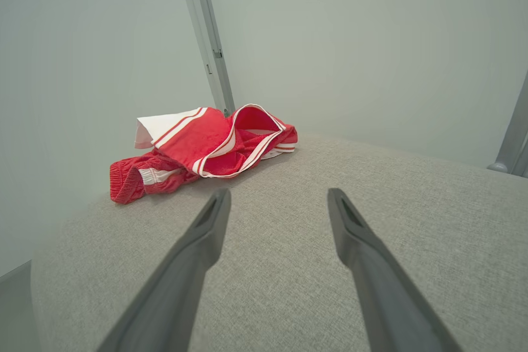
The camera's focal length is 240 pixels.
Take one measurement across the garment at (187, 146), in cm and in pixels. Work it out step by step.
True size: about 29.3 cm
Endpoints: (110, 166), (284, 123)
Size in the image = sqrt((284 - 110)^2 + (166 - 123)^2) = 179 px
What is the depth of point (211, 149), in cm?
35.0
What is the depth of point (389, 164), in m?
0.34
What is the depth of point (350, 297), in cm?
18.9
